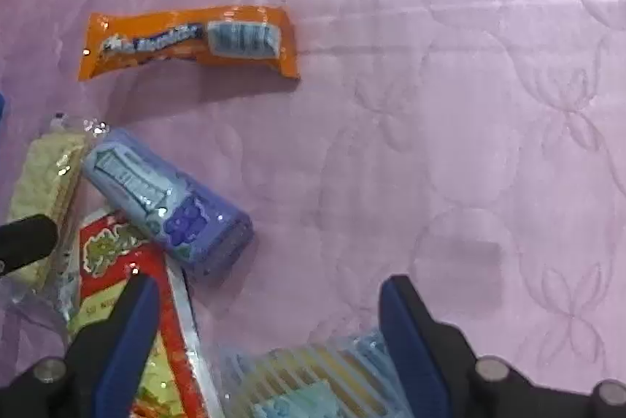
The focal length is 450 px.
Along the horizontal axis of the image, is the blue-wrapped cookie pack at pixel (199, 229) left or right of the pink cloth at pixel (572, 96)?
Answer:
left
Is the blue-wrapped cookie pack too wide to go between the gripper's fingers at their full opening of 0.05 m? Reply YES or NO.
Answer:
NO
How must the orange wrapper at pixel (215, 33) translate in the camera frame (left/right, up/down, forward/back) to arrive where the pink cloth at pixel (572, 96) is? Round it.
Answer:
right by 0.13 m, down by 0.03 m, back by 0.04 m
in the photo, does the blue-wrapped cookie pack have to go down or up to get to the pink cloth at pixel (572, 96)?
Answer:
up
